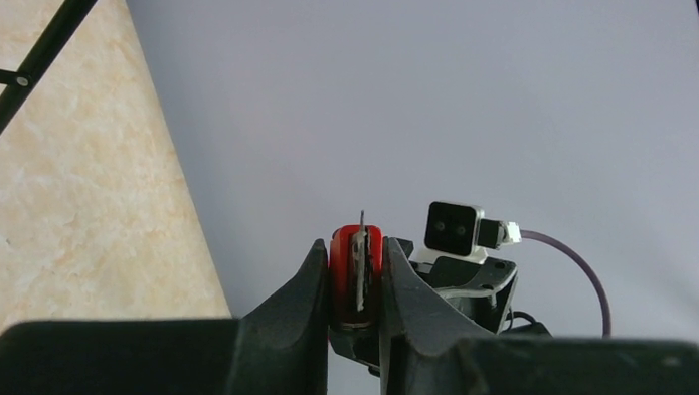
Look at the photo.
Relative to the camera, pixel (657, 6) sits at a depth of 72.3 cm.
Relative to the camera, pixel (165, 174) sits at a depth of 72.0 cm.
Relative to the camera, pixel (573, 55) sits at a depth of 74.6 cm.
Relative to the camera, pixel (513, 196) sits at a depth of 79.3 cm.
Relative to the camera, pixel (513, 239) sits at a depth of 35.9 cm.
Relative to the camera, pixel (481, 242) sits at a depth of 35.4 cm.
